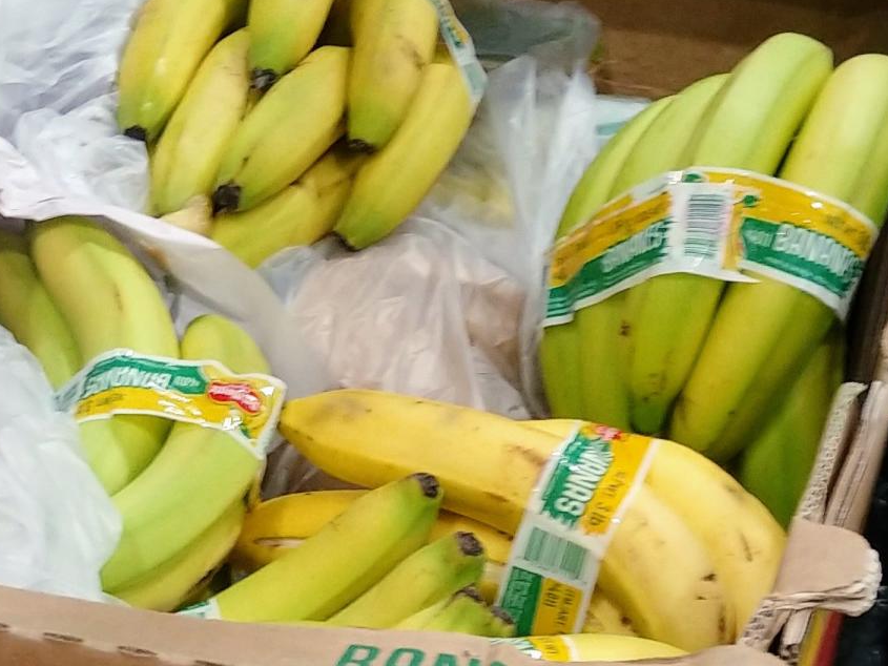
> Give the depth of the barcode on label @ 704,225 relative to the camera. No need to be exact.
28 inches
> Estimate the physical length of the barcode on label @ 704,225 from the picture. No need to be exact.
1 inch
> In the real world, how long is the bunch of banana @ 495,475? No need to be exact.
8 inches
